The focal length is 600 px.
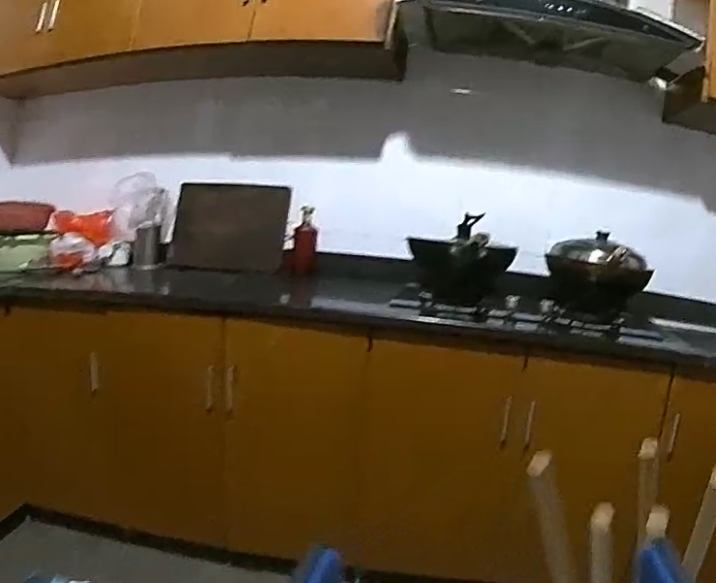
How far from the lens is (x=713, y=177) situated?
1782 mm

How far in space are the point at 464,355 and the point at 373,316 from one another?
9.38 inches

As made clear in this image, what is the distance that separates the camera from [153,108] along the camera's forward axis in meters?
2.109

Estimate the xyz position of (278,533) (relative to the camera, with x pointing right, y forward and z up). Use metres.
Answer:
(-0.239, 1.541, -0.647)

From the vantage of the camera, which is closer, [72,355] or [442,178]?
[72,355]

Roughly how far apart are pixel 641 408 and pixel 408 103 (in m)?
1.237

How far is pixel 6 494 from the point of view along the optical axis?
5.254ft

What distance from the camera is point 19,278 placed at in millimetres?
1748

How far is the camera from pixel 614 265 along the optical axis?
150.1 centimetres

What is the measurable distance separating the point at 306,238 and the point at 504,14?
3.062 ft

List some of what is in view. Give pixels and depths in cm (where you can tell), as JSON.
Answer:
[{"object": "kitchen counter", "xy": [340, 294]}, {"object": "stove", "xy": [511, 314], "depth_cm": 150.0}]

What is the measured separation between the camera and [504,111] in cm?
189.7

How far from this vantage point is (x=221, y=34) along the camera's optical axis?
1.659 metres

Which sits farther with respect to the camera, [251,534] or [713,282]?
[713,282]

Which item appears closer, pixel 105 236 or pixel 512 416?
pixel 512 416

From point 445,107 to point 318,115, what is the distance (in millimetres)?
428

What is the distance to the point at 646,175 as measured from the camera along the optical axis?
71.81 inches

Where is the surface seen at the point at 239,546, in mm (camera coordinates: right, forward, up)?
(-363, 1568, -700)
